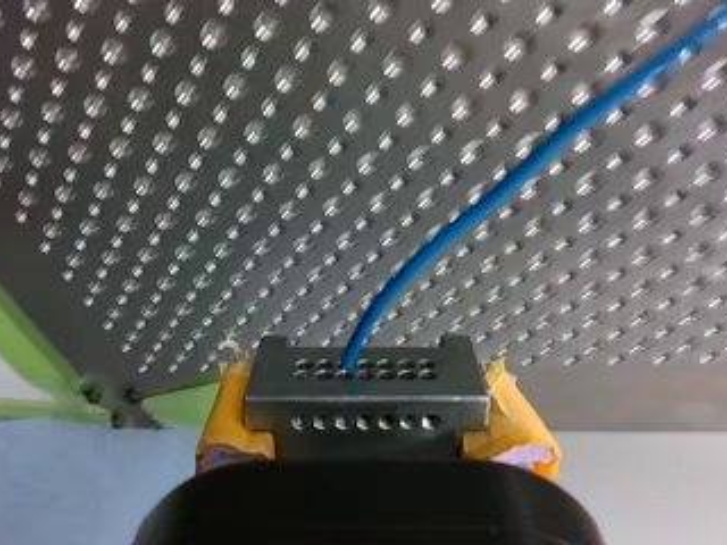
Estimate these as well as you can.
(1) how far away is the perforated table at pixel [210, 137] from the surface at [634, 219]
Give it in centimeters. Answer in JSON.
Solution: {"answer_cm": 17.0}
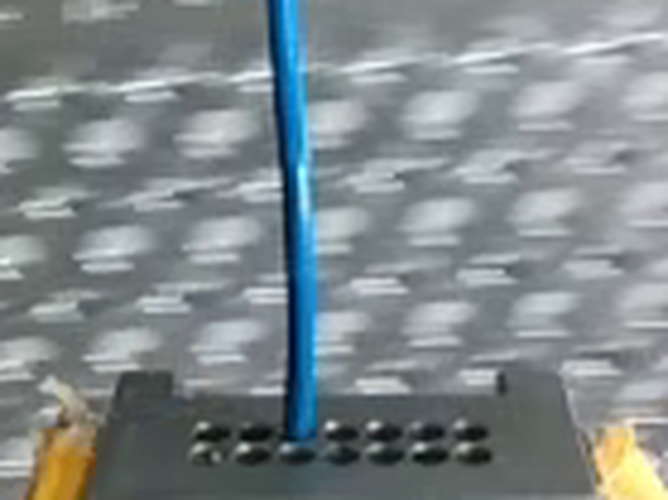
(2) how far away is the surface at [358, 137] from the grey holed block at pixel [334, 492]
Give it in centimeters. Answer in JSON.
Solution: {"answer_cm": 14.9}
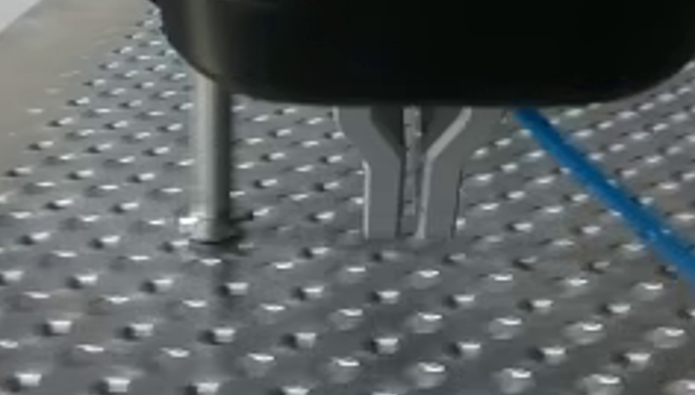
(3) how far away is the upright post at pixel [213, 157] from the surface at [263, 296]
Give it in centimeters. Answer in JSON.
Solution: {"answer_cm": 4.2}
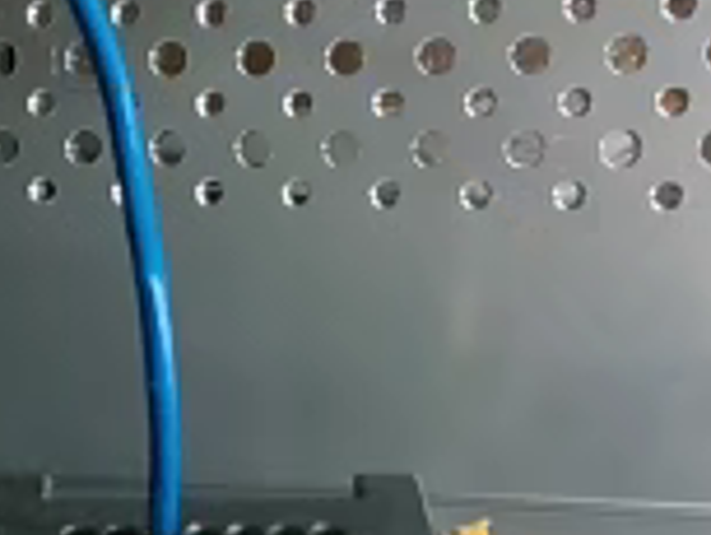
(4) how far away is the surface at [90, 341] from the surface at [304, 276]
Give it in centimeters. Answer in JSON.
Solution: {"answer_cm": 5.3}
